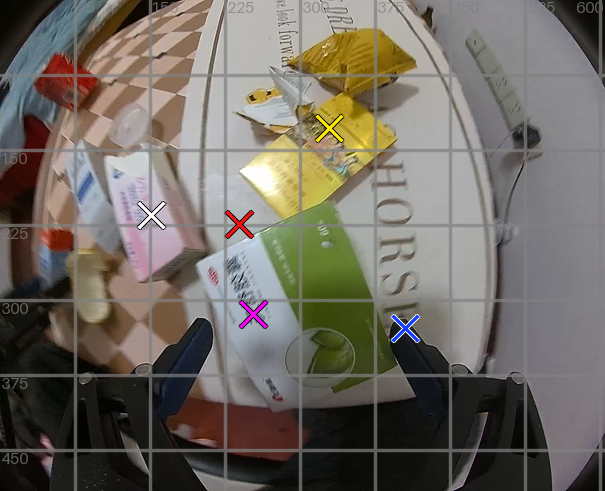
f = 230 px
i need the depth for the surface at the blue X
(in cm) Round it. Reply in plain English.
The camera is 9 cm from the surface at the blue X.
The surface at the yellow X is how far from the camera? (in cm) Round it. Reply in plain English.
Estimated at 14 cm.
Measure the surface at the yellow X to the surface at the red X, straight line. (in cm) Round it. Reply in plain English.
Somewhere around 9 cm.
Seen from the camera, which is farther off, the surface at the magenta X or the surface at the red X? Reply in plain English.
That would be the surface at the red X.
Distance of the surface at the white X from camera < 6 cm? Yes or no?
No.
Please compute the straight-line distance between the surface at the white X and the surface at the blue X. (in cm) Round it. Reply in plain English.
Around 16 cm.
